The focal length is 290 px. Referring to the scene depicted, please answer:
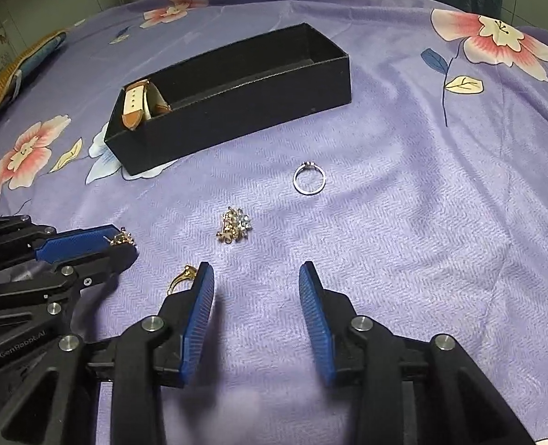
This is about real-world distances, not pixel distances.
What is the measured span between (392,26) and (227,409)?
39.9 cm

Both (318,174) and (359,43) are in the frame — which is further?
(359,43)

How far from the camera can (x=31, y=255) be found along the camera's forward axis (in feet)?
0.425

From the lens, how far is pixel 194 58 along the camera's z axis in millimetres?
232

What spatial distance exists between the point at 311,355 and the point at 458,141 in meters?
0.155

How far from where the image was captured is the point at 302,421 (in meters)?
0.097

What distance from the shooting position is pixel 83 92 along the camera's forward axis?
33.5 centimetres

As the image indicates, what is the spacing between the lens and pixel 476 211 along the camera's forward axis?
0.124 metres

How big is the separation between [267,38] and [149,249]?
0.218 meters

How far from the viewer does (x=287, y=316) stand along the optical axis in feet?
0.424

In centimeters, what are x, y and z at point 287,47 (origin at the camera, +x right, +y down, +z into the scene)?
(1.6, -17.3, 24.7)

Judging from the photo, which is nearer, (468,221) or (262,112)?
(468,221)

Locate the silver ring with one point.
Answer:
[309, 179]

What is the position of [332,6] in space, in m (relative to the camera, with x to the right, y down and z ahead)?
(0.086, -0.290, 0.304)

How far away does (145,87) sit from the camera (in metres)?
0.190

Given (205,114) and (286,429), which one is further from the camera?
(205,114)

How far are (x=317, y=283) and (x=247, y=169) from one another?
0.350ft

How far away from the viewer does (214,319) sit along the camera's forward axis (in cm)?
13.5
